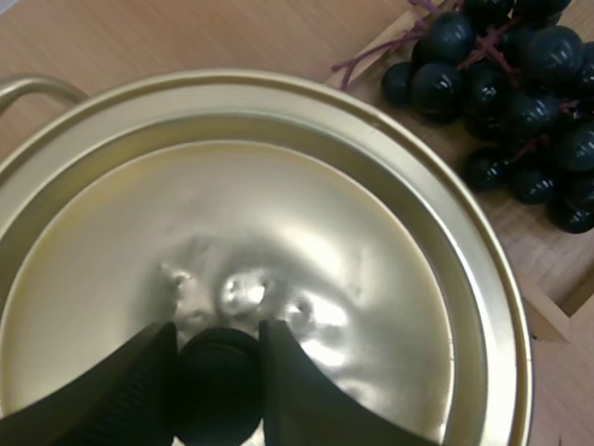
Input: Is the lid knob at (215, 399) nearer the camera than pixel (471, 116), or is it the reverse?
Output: the lid knob at (215, 399)
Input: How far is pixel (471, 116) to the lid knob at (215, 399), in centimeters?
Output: 17.1 cm
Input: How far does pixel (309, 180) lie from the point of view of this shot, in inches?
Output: 6.0 in
